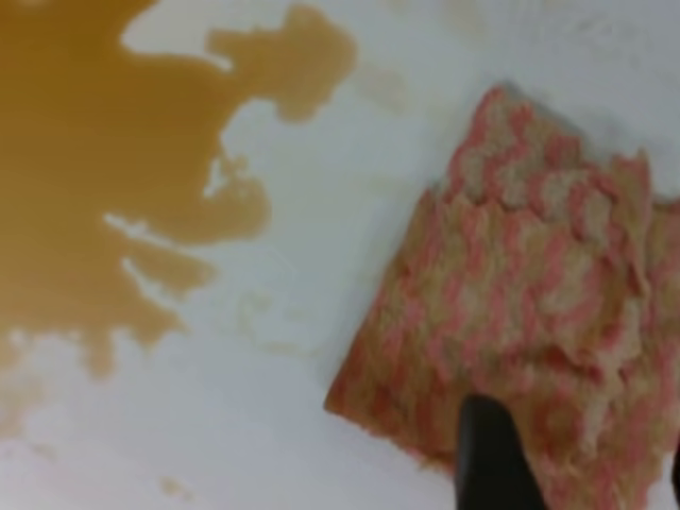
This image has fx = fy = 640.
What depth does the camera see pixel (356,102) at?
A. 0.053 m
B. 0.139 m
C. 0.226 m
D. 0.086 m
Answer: C
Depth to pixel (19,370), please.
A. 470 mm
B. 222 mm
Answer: B
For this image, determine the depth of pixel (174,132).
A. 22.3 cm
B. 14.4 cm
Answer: A
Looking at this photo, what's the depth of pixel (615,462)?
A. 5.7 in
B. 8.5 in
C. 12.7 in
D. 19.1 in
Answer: B
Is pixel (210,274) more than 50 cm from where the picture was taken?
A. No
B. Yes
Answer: A
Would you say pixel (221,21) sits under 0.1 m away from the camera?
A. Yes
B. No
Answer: B
